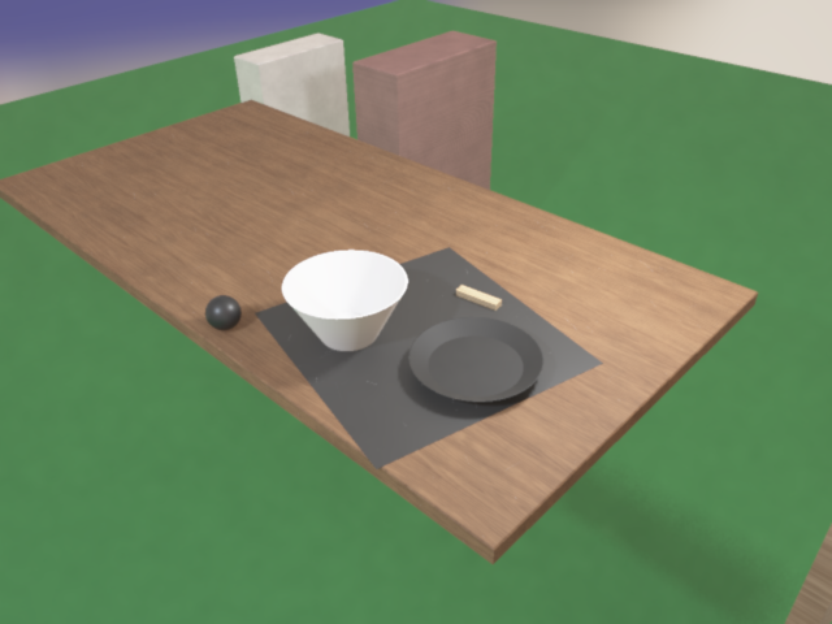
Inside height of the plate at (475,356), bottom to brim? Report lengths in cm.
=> 1.7
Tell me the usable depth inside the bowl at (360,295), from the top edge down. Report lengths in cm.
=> 9.0
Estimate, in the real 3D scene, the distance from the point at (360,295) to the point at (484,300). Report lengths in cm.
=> 20.5
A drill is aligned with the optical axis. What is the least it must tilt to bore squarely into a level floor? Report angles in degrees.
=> 55
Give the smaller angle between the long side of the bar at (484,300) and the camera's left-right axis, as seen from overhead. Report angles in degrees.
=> 36
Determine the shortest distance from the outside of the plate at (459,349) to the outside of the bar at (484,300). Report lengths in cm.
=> 5.5
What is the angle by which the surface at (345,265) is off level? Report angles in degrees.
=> 63
